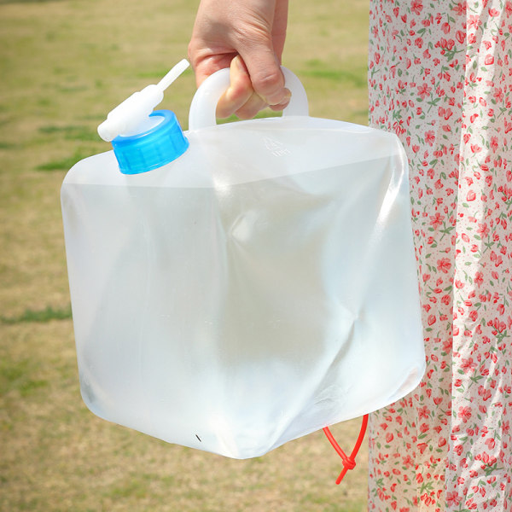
What would the blue bottle cap measure tip to tip? Measure in m. Answer in a sentence.
It's about 0.049m long.
Please tell me how long the plastic tap nozzle is. Measure in m. Answer in a sentence.
It comes to about 0.079m.
Exceeds 0.13m in width: the portable water container near (239, 271)? Return a boolean.
True
I'm curious how wide the plastic tap nozzle is. Measure in m. Tell me briefly.
Around 0.022m across.
